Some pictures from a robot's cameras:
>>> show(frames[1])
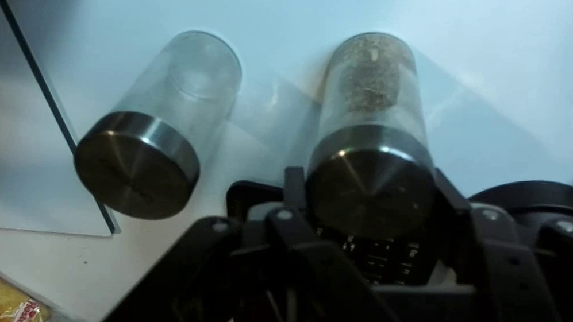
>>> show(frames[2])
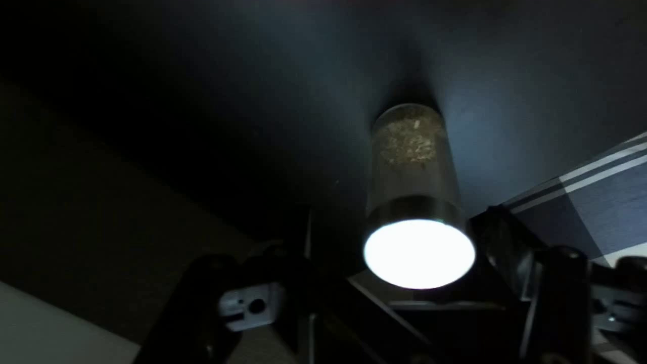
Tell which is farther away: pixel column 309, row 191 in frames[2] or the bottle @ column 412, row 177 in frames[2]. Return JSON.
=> {"estimate": "pixel column 309, row 191 in frames[2]"}
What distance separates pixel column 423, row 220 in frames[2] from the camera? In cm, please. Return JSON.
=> {"estimate_cm": 15.1}
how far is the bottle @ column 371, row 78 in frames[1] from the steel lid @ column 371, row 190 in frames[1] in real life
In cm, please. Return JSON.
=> {"estimate_cm": 5.1}
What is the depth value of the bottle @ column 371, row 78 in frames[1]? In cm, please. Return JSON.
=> {"estimate_cm": 16.8}
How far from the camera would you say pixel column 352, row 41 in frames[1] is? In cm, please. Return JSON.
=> {"estimate_cm": 19.6}
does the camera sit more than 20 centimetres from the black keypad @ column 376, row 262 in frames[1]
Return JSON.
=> {"estimate": true}
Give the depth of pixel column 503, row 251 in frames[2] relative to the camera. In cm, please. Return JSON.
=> {"estimate_cm": 14.5}
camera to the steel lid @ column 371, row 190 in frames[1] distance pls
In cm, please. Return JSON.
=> {"estimate_cm": 13.9}
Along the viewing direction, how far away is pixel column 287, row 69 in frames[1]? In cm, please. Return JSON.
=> {"estimate_cm": 21.7}
